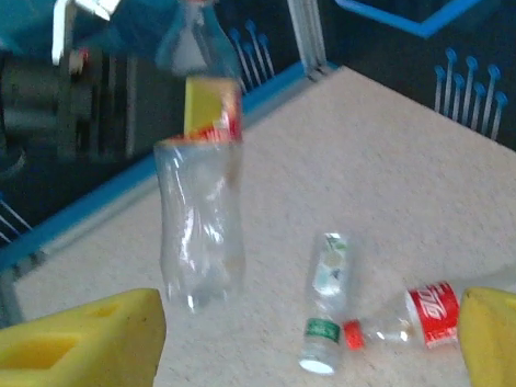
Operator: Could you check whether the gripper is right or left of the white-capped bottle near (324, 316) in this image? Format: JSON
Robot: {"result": "left"}
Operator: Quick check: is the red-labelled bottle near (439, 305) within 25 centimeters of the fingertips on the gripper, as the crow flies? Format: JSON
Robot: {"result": false}
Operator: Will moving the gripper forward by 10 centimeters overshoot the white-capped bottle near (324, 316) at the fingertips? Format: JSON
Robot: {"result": false}
